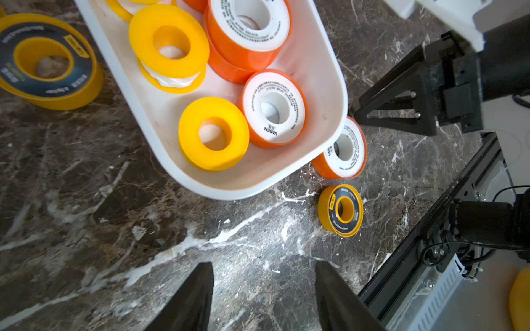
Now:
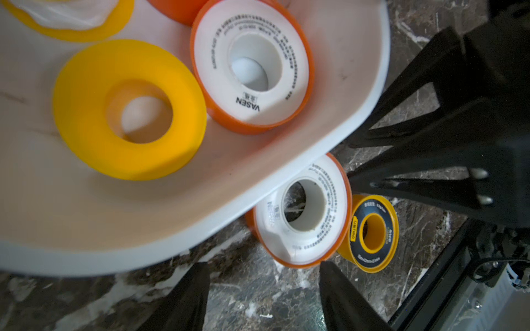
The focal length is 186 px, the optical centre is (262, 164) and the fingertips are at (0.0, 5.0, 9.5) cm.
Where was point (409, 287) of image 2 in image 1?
[377, 266]
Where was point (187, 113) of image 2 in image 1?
[239, 135]
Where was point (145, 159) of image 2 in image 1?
[218, 159]
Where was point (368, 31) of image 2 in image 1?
[336, 95]
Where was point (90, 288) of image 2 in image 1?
[173, 237]
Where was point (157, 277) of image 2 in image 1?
[210, 235]
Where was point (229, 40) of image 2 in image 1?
[261, 95]
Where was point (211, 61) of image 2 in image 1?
[251, 107]
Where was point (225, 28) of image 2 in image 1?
[259, 89]
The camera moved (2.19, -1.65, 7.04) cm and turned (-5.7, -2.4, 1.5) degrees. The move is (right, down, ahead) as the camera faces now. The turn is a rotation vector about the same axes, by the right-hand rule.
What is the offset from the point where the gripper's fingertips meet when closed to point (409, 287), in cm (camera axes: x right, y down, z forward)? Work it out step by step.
Same point in image 1: (377, 266)
Lens distortion: small
With the camera's turn undone = (377, 266) rotated by (5.7, 2.4, -1.5) degrees = (385, 242)
Parallax in y = 242 - 287 = -45 px
Pixels from centre = 242 - 164 = 78 px
Depth = (focal length · move down - pixels from centre · move ahead) / parallax = (186 · (-1.65) - 78 · 7.04) / (-45) = (-306.9 - 549.12) / (-45) = -856.02 / (-45) = 19.0 cm
Right of the camera ≈ 15.0 cm
Down from the camera ≈ 11.8 cm
Offset = (right, down, depth) - fingertips = (15.0, 11.8, 19.0) - (0.0, 5.0, 9.5) = (15.0, 6.8, 9.5) cm
Would the fingertips close on that exact spot? no
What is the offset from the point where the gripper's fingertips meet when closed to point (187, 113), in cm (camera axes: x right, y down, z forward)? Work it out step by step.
Same point in image 1: (239, 135)
Lens distortion: small
With the camera's turn undone = (239, 135) rotated by (5.7, 2.4, -1.5) degrees = (245, 116)
Parallax in x = 245 - 187 = 58 px
Pixels from centre = 245 - 262 = -17 px
Depth = (focal length · move right - pixels from centre · move ahead) / parallax = (186 · 2.19 - (-17) · 7.04) / 58 = (407.34 - (-119.68)) / 58 = 527.02 / 58 = 9.1 cm
Right of the camera = (x - centre x) · depth / focal length = (187 - 262) · 9.1 / 186 = -3.7 cm
Down from the camera = (y - centre y) · depth / focal length = (113 - 164) · 9.1 / 186 = -2.5 cm
Offset = (right, down, depth) - fingertips = (-3.7, -2.5, 9.1) - (0.0, 5.0, 9.5) = (-3.7, -7.5, -0.4) cm
Would the fingertips close on that exact spot? no
